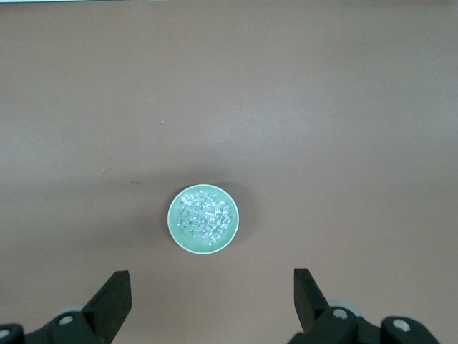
the pale green bowl near (183, 238) left/right of gripper: Left.
fingertips to the pale green bowl near (183, 238) along approach axis: 0.366m.
